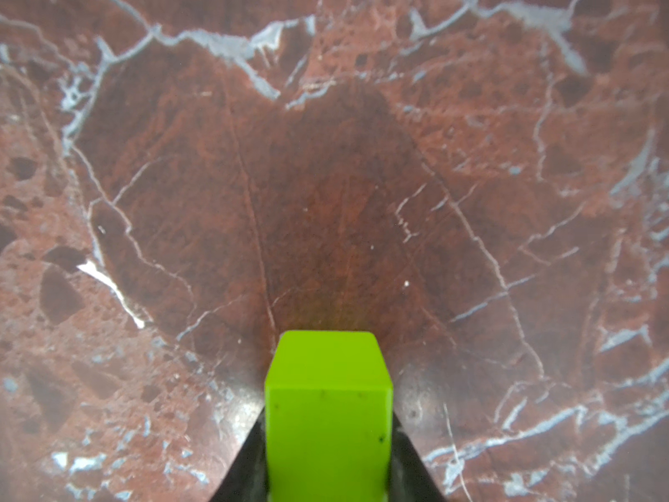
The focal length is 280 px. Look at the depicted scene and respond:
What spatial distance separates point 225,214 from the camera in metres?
0.087

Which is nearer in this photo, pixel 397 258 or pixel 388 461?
pixel 388 461

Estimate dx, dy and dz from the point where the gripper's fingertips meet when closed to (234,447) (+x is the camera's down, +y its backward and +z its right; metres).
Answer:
(0.014, -0.004, -0.031)

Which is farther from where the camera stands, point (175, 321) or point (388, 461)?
point (175, 321)

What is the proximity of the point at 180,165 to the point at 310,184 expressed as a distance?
0.040 meters

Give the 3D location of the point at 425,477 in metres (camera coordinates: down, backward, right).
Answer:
(0.048, -0.064, 0.020)

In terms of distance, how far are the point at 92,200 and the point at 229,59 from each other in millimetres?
58

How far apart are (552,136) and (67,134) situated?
0.145m

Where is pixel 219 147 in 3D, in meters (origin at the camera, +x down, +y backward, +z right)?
(-0.029, -0.084, -0.035)

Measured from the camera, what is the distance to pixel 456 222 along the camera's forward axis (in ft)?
0.293

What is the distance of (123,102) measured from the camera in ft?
0.267

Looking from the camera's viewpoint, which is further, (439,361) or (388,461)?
(439,361)

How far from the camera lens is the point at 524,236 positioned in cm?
9.0

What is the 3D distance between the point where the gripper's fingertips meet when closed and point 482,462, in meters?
0.061

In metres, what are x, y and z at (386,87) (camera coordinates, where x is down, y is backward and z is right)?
(-0.044, -0.083, 0.015)

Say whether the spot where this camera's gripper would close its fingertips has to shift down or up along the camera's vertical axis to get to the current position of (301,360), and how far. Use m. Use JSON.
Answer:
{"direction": "up", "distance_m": 0.023}

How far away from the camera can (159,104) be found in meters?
0.082

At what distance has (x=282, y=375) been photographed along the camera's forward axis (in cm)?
7.0

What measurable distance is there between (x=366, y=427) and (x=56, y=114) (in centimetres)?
12.1

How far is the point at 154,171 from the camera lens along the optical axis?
84 mm

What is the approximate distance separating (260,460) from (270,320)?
0.036 metres

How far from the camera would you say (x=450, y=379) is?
0.316 feet

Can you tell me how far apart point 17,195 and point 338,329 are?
0.356 ft

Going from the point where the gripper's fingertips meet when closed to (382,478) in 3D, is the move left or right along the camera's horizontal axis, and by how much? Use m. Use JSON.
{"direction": "right", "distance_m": 0.017}

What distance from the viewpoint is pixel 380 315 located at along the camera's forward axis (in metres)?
0.093
